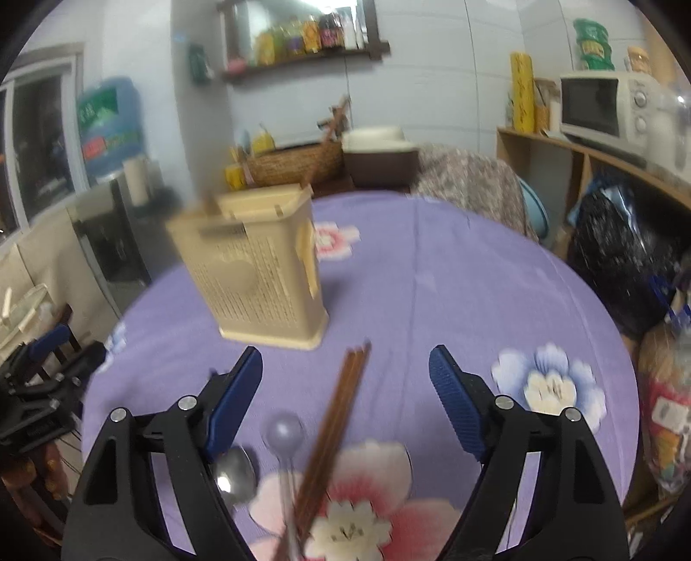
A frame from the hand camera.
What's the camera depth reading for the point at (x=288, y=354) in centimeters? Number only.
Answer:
27.4
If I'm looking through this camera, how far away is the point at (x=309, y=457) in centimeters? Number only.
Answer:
17.9
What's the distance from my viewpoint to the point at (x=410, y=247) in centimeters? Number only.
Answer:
42.9
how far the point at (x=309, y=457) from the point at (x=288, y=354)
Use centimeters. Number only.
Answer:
11.9
